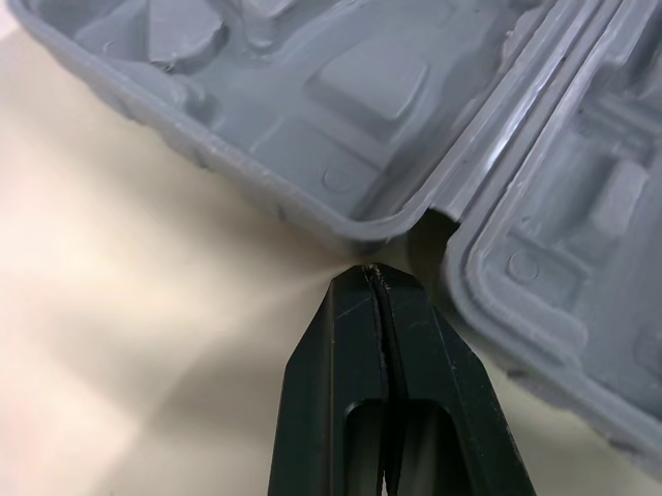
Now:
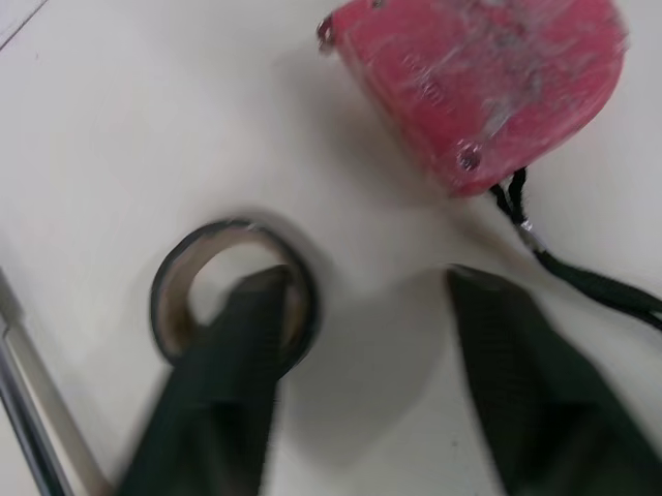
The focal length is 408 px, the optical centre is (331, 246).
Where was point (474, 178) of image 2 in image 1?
moved
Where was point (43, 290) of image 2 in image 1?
out of view
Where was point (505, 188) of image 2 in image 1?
out of view
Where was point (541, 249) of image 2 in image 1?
out of view
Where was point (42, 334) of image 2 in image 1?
out of view
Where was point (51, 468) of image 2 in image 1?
out of view
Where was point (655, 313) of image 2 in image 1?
out of view
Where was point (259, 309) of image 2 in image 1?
on the gripper
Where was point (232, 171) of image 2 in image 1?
out of view
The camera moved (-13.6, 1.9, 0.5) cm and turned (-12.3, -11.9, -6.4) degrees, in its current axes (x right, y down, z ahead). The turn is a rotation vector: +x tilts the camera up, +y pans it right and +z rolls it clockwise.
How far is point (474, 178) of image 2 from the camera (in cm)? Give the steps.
Same point in image 1: it moved, so can't triangulate
Depth by eye ≈ 9.3 cm
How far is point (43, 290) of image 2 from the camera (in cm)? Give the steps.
Same point in image 1: out of view, so can't triangulate
Depth by eye ≈ 11.2 cm
